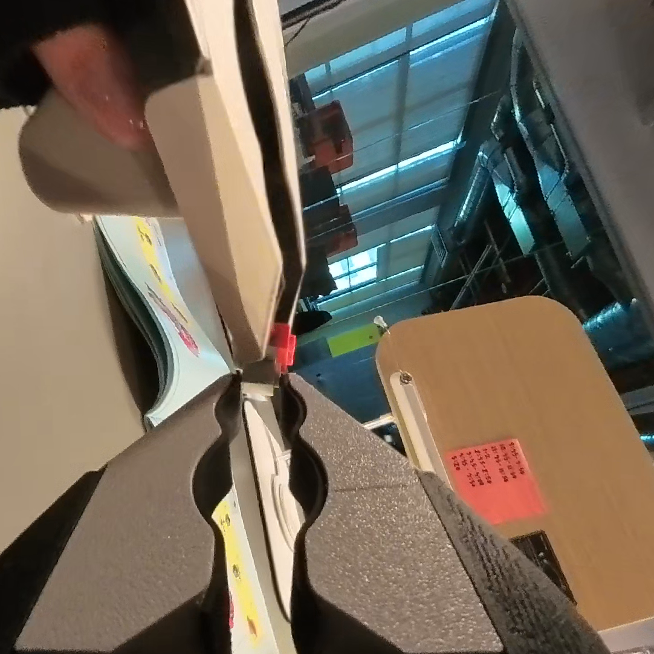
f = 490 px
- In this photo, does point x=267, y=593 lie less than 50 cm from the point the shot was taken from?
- yes
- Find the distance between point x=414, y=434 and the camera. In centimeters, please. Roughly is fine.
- approx. 48 cm
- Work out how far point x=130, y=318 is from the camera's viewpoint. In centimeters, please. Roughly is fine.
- approx. 28 cm
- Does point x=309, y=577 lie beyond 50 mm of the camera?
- yes
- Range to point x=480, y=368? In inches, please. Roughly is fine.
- approx. 21 in
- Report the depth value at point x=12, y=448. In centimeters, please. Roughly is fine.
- approx. 14 cm
